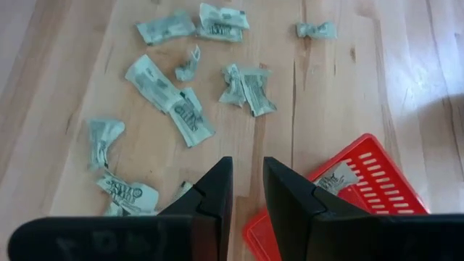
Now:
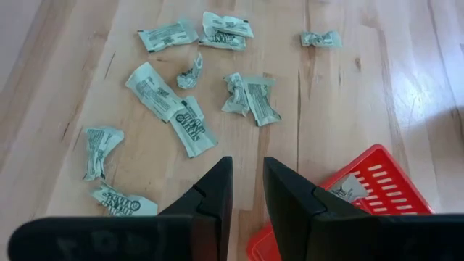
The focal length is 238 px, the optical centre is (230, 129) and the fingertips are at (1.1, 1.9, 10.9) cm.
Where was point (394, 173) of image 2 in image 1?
[384, 161]
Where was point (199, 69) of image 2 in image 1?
[197, 61]
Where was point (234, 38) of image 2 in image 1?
[231, 30]
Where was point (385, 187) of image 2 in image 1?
[375, 174]
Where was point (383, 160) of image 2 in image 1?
[373, 149]
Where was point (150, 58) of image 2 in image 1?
[148, 50]
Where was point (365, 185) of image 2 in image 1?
[356, 172]
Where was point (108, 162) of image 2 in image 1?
[110, 152]
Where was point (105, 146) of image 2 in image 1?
[107, 137]
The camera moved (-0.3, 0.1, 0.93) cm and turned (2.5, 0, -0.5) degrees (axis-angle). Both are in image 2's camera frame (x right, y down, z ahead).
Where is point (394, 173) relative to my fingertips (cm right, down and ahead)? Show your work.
Match in image 1: (384, 161)
Lens distortion: small
Corrected for the turn = (384, 161) rotated by (-2.5, 0, 0.5) degrees = (385, 173)
Parallax in x = 385 − 394 = -9 px, too small to triangulate
Depth ≈ 20.7 cm
Right of the camera ≈ 14.5 cm
Down from the camera ≈ 3.9 cm
Offset = (right, down, depth) − fingertips = (14.5, 3.9, 20.7) − (1.1, 1.9, 10.9) = (13.4, 2.0, 9.8) cm
Is that point where the fingertips would close? no
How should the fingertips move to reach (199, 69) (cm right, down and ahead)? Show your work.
Match in image 1: (197, 61)
Lens distortion: small
Corrected for the turn = (197, 61) rotated by (-2.5, 0, 0.5) degrees = (198, 72)
Parallax in y = 72 − 69 = 3 px, too small to triangulate
Depth ≈ 25.4 cm
Right of the camera = (x − centre x) × depth ÷ focal length = (199 − 230) × 25.4 ÷ 238 = -3.3 cm
Down from the camera = (y − centre y) × depth ÷ focal length = (69 − 129) × 25.4 ÷ 238 = -6.4 cm
Offset = (right, down, depth) − fingertips = (-3.3, -6.4, 25.4) − (1.1, 1.9, 10.9) = (-4.4, -8.3, 14.5) cm
Is that point where the fingertips would close? no
